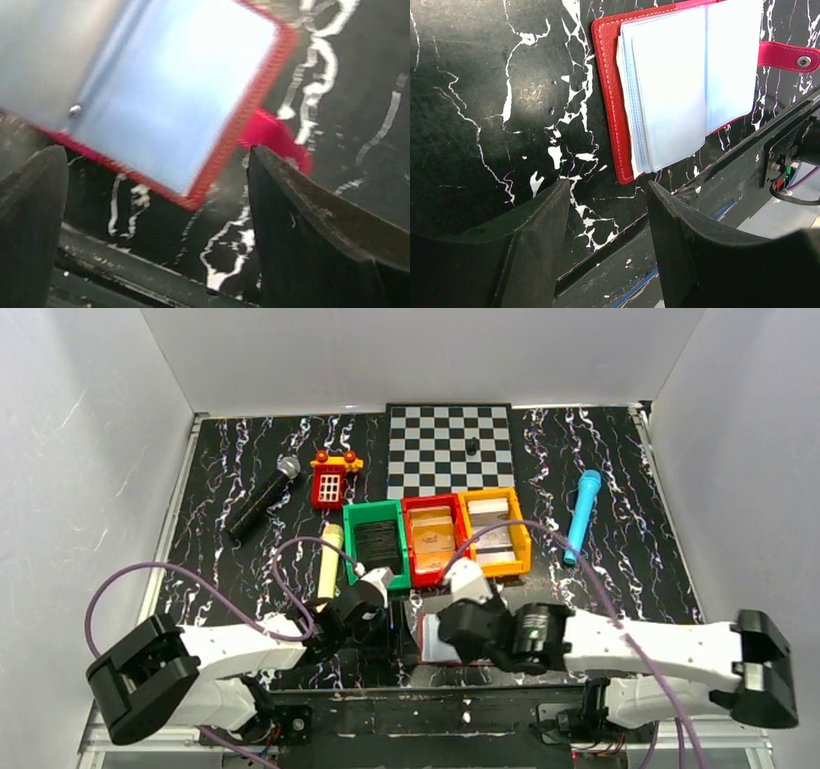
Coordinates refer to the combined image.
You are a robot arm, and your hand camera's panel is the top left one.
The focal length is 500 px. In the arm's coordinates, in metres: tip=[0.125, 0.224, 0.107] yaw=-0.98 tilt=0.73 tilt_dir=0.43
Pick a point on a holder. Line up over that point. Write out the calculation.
Holder: pixel (97, 45)
Spot straight below the gripper: (131, 108)
Error right in the picture: about -0.016 m
Error up in the picture: about 0.030 m
Picture right, in the arm's axes = (cos(yaw), sin(yaw)) = (cos(-0.98), sin(-0.98)) = (0.557, -0.830)
Picture up, in the arm's axes = (-sin(yaw), cos(yaw)) = (0.830, 0.557)
Move = error right * picture right + error up * picture up = -0.016 * (0.557, -0.830) + 0.030 * (0.830, 0.557) = (0.016, 0.030) m
Target = tip + move = (0.125, 0.224) + (0.016, 0.030) = (0.141, 0.254) m
Distance to move = sqrt(0.016^2 + 0.030^2) = 0.034 m
Lined up already (within 0.02 m)? 0.034 >= 0.02, so no
